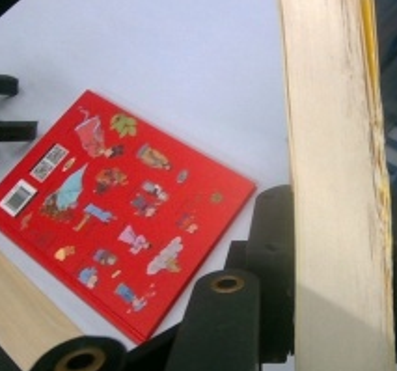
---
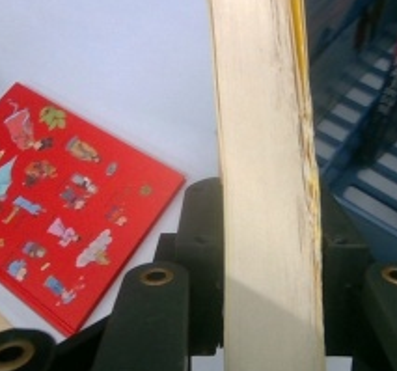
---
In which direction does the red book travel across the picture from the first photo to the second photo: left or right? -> left
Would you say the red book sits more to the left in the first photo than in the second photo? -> no
